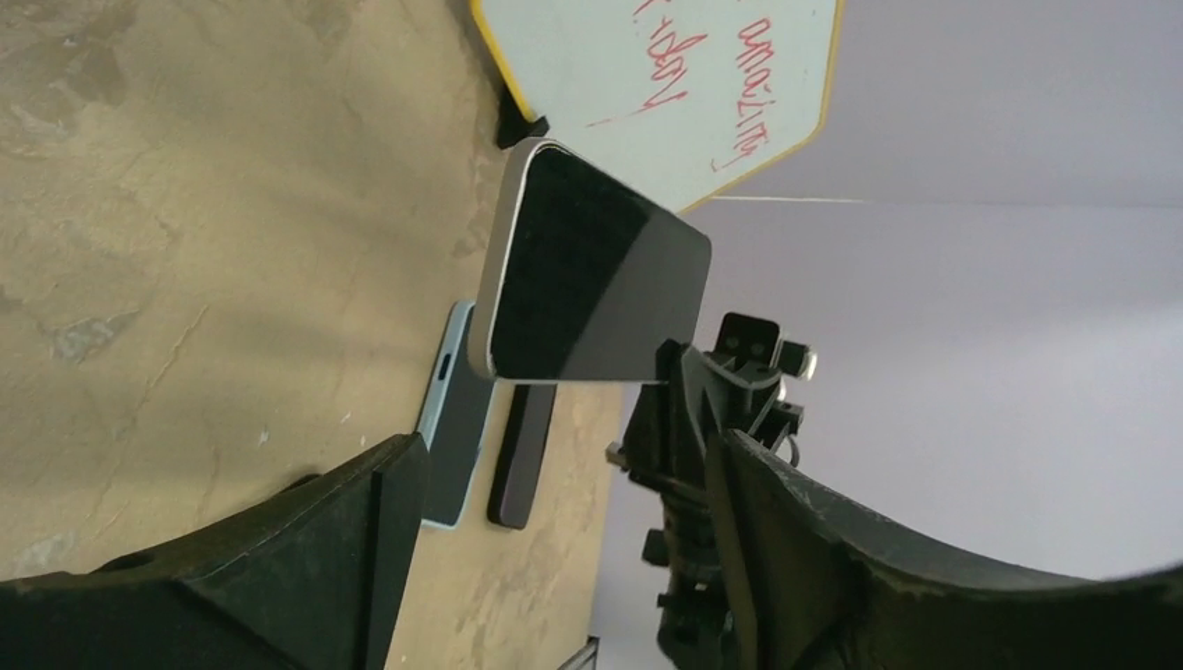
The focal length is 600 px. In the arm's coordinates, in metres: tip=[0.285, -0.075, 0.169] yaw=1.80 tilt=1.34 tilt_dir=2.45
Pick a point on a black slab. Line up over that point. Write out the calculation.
Black slab: at (521, 452)
Spot straight below the gripper: (88, 387)
Gap right in the image ≈ 0.324 m
Gap up in the image ≈ -0.144 m
Image right, in the arm's axes = (cos(yaw), sin(yaw)) = (cos(1.80), sin(1.80)) = (-0.227, 0.974)
Image up, in the arm's axes = (-sin(yaw), cos(yaw)) = (-0.974, -0.227)
Move = gap right * image right + gap up * image up = 0.324 * (-0.227, 0.974) + (-0.144) * (-0.974, -0.227) = (0.067, 0.348) m
New position = tip + move = (0.285, -0.075) + (0.067, 0.348) = (0.352, 0.273) m
Distance to move = sqrt(0.067^2 + 0.348^2) = 0.354 m
Lined up before moving (within 0.02 m)? 0.354 >= 0.02, so no
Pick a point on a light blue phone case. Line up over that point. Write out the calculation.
Light blue phone case: at (452, 420)
Spot straight below the gripper: (88, 387)
Gap right in the image ≈ 0.207 m
Gap up in the image ≈ -0.077 m
Image right, in the arm's axes = (cos(yaw), sin(yaw)) = (cos(1.80), sin(1.80)) = (-0.227, 0.974)
Image up, in the arm's axes = (-sin(yaw), cos(yaw)) = (-0.974, -0.227)
Move = gap right * image right + gap up * image up = 0.207 * (-0.227, 0.974) + (-0.077) * (-0.974, -0.227) = (0.028, 0.219) m
New position = tip + move = (0.285, -0.075) + (0.028, 0.219) = (0.313, 0.144) m
Distance to move = sqrt(0.028^2 + 0.219^2) = 0.221 m
Lined up before moving (within 0.02 m)? 0.221 >= 0.02, so no
